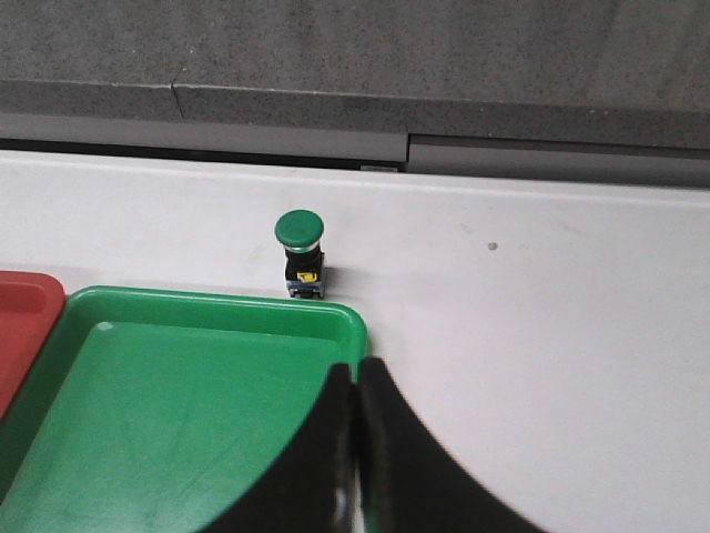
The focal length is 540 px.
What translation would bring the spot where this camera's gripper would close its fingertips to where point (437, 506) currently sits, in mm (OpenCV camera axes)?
(7, -2, -52)

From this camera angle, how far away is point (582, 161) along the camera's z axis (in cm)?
54.3

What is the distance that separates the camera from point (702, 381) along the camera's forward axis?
0.415 metres

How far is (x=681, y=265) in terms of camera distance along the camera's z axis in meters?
0.484

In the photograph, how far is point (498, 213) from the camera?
0.531 meters

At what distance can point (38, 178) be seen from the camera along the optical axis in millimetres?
586

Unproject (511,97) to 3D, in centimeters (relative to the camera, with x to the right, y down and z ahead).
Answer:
(14.3, -13.9, 48.9)

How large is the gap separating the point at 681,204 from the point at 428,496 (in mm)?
562

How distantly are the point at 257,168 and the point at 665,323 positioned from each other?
40.9 cm

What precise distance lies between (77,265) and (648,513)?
0.494 meters

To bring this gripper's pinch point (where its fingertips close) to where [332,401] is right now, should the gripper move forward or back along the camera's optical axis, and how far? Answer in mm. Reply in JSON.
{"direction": "back", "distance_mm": 23}

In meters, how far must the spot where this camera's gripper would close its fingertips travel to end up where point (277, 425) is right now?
0.303

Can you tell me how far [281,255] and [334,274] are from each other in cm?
5.5

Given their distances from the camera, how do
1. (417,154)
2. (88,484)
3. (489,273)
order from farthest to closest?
(417,154) > (489,273) > (88,484)

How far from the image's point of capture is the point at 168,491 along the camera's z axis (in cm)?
37.2

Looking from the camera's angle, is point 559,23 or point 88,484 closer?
point 88,484

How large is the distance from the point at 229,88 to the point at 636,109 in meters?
0.362

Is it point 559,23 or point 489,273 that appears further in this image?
point 559,23

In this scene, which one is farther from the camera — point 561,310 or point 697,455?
point 561,310

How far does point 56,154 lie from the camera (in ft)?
2.002

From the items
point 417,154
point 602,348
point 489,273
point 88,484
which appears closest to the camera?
point 88,484

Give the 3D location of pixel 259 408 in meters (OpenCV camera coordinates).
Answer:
(-0.069, 0.115, 0.409)

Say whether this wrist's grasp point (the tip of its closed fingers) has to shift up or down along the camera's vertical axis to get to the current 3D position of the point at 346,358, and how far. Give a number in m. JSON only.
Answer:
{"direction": "down", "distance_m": 0.048}

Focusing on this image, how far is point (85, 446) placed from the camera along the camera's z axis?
0.394 m

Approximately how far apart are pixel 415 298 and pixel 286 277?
0.112 metres

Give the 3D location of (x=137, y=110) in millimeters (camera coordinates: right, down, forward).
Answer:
(-211, -141, 541)

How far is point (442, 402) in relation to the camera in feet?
1.343
